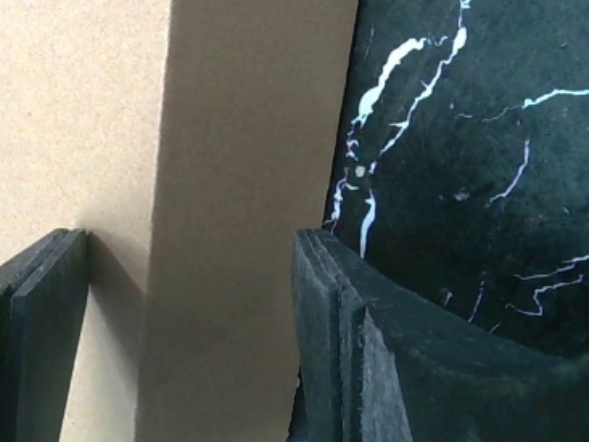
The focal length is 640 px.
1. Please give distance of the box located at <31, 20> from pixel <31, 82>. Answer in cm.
1.5 cm
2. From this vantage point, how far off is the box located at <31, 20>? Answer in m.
0.143 m
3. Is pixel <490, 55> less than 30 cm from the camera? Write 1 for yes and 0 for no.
1
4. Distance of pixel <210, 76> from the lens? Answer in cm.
12.4 cm
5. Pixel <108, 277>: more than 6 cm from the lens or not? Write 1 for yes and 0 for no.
1
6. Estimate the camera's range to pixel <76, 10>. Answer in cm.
13.1 cm
